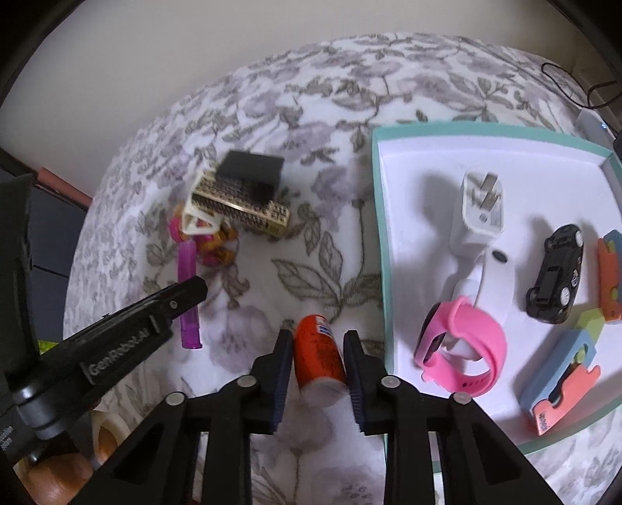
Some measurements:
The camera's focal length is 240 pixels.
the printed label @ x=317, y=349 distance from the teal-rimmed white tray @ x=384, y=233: 3.1 inches
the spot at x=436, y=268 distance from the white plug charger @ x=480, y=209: 2.0 inches
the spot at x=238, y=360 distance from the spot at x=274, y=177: 5.8 inches
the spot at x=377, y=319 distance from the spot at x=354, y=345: 2.1 inches
